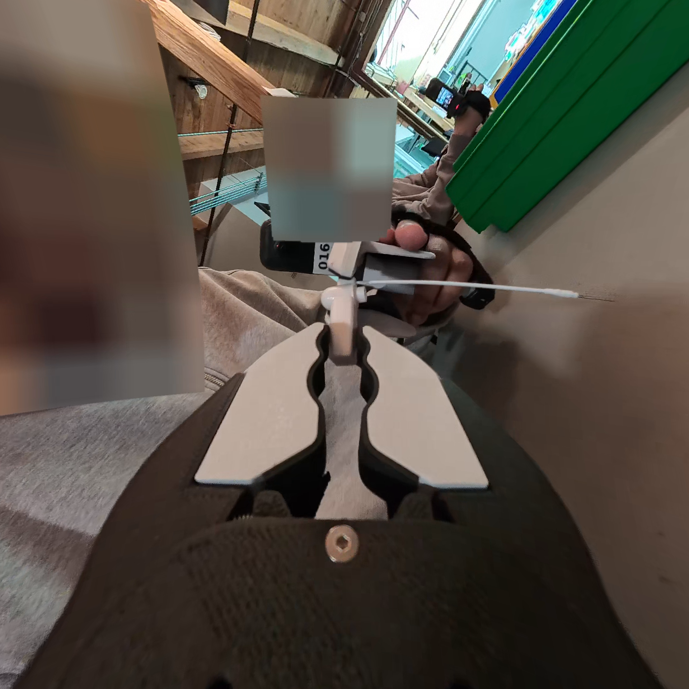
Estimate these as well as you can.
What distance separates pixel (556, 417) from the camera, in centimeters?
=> 15.5cm
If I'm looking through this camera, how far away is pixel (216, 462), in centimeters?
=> 6.8cm
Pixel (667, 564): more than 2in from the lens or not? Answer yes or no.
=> Yes
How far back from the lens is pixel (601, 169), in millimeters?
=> 274mm
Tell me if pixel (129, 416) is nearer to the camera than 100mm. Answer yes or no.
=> No
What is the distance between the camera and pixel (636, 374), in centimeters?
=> 13.3cm
